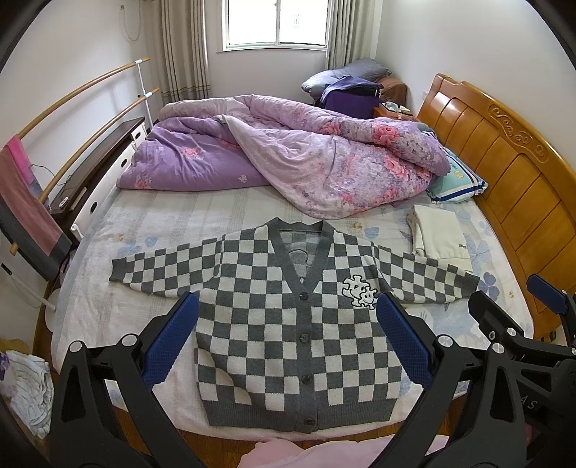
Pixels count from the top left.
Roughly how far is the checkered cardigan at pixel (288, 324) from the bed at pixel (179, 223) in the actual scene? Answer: 56.4 centimeters
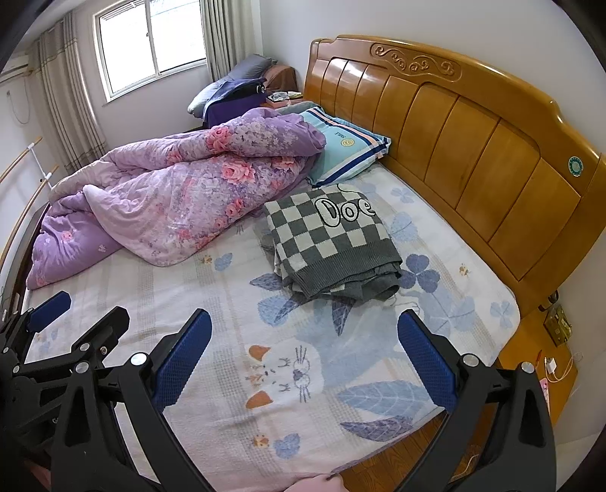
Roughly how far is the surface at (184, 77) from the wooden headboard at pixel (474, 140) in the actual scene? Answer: 342.3 centimeters
